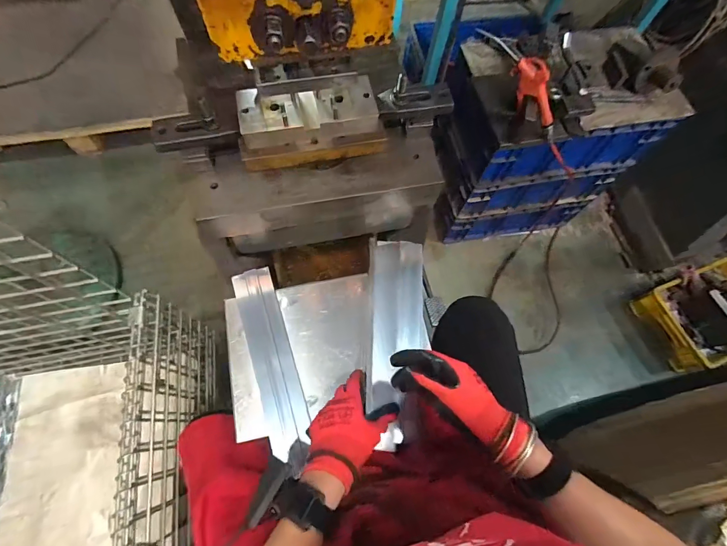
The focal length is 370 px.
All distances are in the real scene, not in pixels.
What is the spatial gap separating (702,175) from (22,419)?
6.531 ft

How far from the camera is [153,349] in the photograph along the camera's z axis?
68.9 cm

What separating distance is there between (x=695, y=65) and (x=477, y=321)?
43.73 inches

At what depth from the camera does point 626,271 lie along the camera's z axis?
126.8 cm

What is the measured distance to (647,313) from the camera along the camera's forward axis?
46.91 inches

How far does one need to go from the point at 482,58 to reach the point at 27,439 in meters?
1.42

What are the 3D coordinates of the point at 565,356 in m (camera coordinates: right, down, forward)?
(0.661, 0.272, 1.215)

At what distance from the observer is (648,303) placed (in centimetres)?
117.7

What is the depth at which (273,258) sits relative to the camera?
3.397 feet

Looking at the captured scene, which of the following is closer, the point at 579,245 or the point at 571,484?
the point at 571,484

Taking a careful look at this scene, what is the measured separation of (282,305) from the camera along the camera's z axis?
0.73 metres

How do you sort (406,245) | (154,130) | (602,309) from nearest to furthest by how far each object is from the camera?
1. (154,130)
2. (406,245)
3. (602,309)

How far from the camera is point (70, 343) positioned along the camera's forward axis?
836 mm

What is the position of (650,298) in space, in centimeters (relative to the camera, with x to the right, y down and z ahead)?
(90.4, 8.2, 116.8)

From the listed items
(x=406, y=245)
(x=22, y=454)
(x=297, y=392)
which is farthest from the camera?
(x=22, y=454)

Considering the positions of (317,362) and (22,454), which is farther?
(22,454)

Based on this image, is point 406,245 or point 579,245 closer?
point 406,245

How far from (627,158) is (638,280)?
460mm

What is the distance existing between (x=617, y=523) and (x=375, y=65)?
0.65m

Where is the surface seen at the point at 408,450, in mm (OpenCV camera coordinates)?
(63, 252, 525)

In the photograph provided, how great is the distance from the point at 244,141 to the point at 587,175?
97.6cm

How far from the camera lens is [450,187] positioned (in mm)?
1121

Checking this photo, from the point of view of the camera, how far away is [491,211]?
3.675 feet
